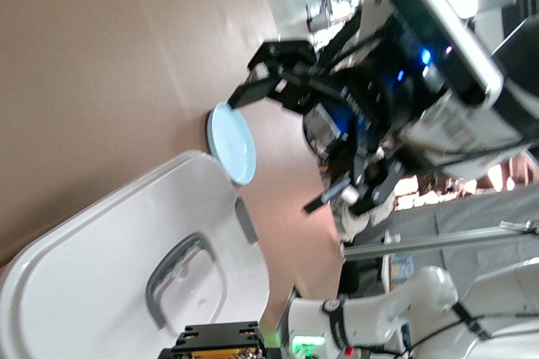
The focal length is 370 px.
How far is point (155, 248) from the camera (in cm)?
34.2
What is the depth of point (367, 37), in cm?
31.1
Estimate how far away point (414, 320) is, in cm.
80.7
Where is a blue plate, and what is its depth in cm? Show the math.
Position in the image: (228, 135)
Opposite edges: (218, 105), (244, 183)
Size in the image = sqrt((244 - 218)^2 + (183 - 105)^2) = 82 px
Physical size ≈ 18.3 cm
Depth = focal length * physical size / size in the image = 370 * 18.3 / 82 = 82.6 cm
